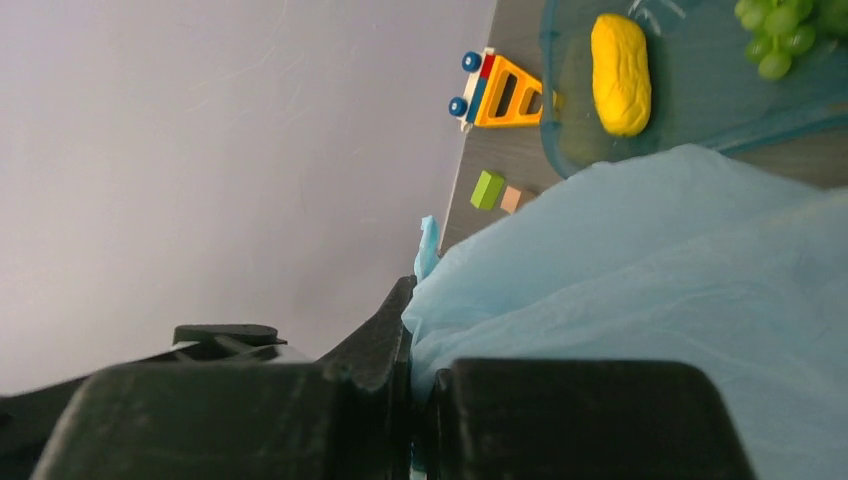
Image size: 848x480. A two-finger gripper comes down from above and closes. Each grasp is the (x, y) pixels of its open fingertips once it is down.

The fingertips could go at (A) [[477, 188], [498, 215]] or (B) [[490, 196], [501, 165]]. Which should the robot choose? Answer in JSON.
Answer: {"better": "A", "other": "finger_hits_object"}

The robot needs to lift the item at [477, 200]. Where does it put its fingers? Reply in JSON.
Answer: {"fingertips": [[480, 212], [501, 167]]}

